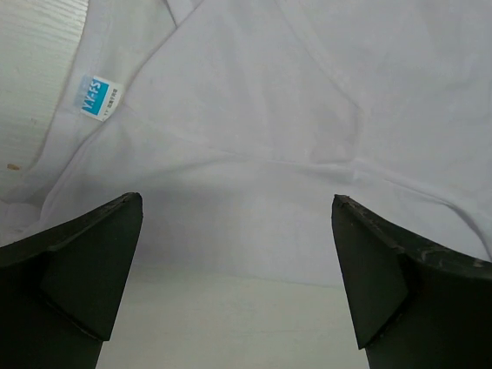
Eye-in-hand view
Q: Does the white cloth at (x=361, y=75) appear on the left or right relative to the tool tip?
A: right
Q: find the forward offset of the blue label at (x=96, y=94) from the fingertips along the tool axis
(in cm) Roughly is fine.
A: around 8 centimeters
Q: How far forward, along the gripper's axis, is the white cloth at (x=361, y=75) from the tips of the jaws in cm? Roughly is fine.
A: around 16 centimeters
